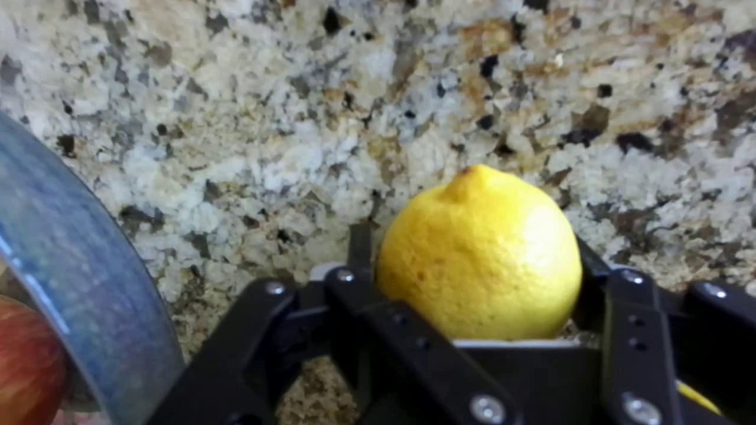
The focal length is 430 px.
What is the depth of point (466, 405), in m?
0.070
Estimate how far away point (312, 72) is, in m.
0.163
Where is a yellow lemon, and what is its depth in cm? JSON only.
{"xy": [478, 259], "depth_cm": 11.7}
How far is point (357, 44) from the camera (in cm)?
15.8
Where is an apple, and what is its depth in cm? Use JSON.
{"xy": [27, 360], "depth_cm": 17.6}
